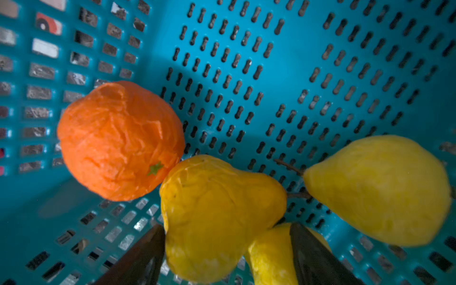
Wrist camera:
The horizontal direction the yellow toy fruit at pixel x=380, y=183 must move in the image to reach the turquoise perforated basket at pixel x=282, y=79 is left.
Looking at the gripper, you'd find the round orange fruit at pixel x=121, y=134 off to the left in this shot.
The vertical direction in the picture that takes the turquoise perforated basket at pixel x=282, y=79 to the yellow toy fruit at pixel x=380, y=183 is down.
